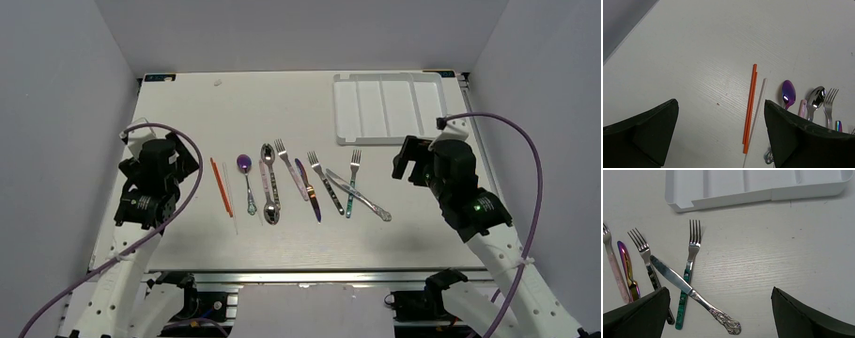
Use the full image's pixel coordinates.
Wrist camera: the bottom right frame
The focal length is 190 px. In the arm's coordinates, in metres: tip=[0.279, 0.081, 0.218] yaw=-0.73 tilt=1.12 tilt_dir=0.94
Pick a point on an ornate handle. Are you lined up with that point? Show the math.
Ornate handle: pixel (694, 294)
Where the gripper would land, going straight down: (747, 304)
Offset right in the image ~ -0.099 m
Offset up in the image ~ 0.020 m
Image right, in the arm's axes = (cos(yaw), sin(yaw)) = (cos(-0.73), sin(-0.73)) = (0.745, -0.667)
Image up, in the arm's axes = (-sin(yaw), cos(yaw)) = (0.667, 0.745)
Move = offset right * image right + offset up * image up = -0.099 * (0.745, -0.667) + 0.020 * (0.667, 0.745) = (-0.060, 0.081) m
Goal = tip + move = (0.279, 0.081) + (-0.060, 0.081) = (0.219, 0.162) m
Length of the move = sqrt((-0.060)**2 + 0.081**2) = 0.101 m
Lined up (within 0.02 m)? 0.101 >= 0.02, so no
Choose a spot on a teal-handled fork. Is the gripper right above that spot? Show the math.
Teal-handled fork: pixel (688, 278)
Where the gripper would land, going straight down: (747, 304)
Offset right in the image ~ -0.113 m
Offset up in the image ~ 0.051 m
Image right, in the arm's axes = (cos(yaw), sin(yaw)) = (cos(-0.73), sin(-0.73)) = (0.745, -0.667)
Image up, in the arm's axes = (-sin(yaw), cos(yaw)) = (0.667, 0.745)
Move = offset right * image right + offset up * image up = -0.113 * (0.745, -0.667) + 0.051 * (0.667, 0.745) = (-0.050, 0.113) m
Goal = tip + move = (0.279, 0.081) + (-0.050, 0.113) = (0.229, 0.194) m
Length of the move = sqrt((-0.050)**2 + 0.113**2) = 0.124 m
Lined up (within 0.02 m)? 0.124 >= 0.02, so no
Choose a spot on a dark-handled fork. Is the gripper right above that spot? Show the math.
Dark-handled fork: pixel (646, 255)
Where the gripper would land, going straight down: (747, 304)
Offset right in the image ~ -0.211 m
Offset up in the image ~ 0.102 m
Image right, in the arm's axes = (cos(yaw), sin(yaw)) = (cos(-0.73), sin(-0.73)) = (0.745, -0.667)
Image up, in the arm's axes = (-sin(yaw), cos(yaw)) = (0.667, 0.745)
Move = offset right * image right + offset up * image up = -0.211 * (0.745, -0.667) + 0.102 * (0.667, 0.745) = (-0.089, 0.217) m
Goal = tip + move = (0.279, 0.081) + (-0.089, 0.217) = (0.190, 0.298) m
Length of the move = sqrt((-0.089)**2 + 0.217**2) = 0.235 m
Lined up (within 0.02 m)? 0.235 >= 0.02, so no
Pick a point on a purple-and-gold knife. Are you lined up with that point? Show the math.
Purple-and-gold knife: pixel (627, 265)
Where the gripper would land, going straight down: (747, 304)
Offset right in the image ~ -0.253 m
Offset up in the image ~ 0.080 m
Image right, in the arm's axes = (cos(yaw), sin(yaw)) = (cos(-0.73), sin(-0.73)) = (0.745, -0.667)
Image up, in the arm's axes = (-sin(yaw), cos(yaw)) = (0.667, 0.745)
Move = offset right * image right + offset up * image up = -0.253 * (0.745, -0.667) + 0.080 * (0.667, 0.745) = (-0.135, 0.228) m
Goal = tip + move = (0.279, 0.081) + (-0.135, 0.228) = (0.144, 0.309) m
Length of the move = sqrt((-0.135)**2 + 0.228**2) = 0.265 m
Lined up (within 0.02 m)? 0.265 >= 0.02, so no
